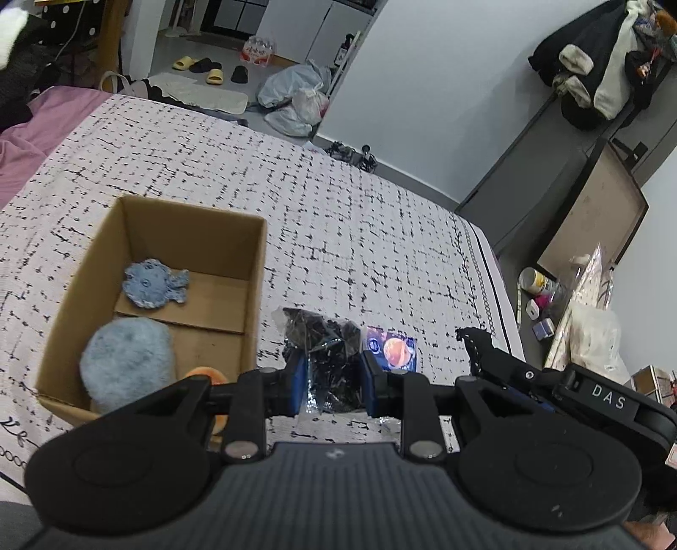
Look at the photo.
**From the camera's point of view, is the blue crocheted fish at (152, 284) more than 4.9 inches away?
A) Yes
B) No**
A

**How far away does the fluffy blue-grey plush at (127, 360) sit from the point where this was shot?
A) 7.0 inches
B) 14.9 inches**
A

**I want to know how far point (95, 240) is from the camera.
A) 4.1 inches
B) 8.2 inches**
B

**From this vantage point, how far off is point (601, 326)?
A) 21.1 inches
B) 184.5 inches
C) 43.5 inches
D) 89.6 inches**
A

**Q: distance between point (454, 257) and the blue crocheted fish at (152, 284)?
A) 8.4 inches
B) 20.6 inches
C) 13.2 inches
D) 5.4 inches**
B

